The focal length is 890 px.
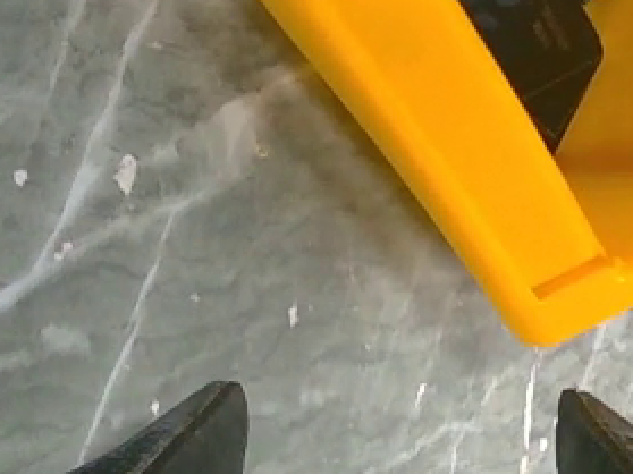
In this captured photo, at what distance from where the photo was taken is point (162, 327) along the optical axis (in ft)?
0.58

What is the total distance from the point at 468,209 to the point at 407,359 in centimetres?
5.1

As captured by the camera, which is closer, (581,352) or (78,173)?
(78,173)

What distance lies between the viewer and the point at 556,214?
0.622ft

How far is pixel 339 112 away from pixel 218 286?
5.1cm

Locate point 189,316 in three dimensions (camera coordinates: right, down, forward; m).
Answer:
(-0.025, 0.016, 0.180)

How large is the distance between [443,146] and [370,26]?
0.097 feet

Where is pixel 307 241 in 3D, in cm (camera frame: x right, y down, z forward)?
(-0.2, 0.1, 20.0)

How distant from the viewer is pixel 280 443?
19.4cm

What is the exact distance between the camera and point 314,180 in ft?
0.66

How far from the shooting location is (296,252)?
0.20 meters

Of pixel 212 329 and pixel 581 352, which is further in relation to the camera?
pixel 581 352

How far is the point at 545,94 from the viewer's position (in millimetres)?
233

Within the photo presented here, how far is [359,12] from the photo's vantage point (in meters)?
0.16

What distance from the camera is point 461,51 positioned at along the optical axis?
0.551 ft

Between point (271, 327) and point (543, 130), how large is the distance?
0.09 m

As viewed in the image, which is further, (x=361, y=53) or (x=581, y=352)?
(x=581, y=352)

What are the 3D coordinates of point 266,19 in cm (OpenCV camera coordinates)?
(-1.0, -4.6, 19.4)

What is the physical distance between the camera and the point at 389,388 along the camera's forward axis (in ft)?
0.71

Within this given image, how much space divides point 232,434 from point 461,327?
0.349 ft

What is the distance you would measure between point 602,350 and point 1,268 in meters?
0.20
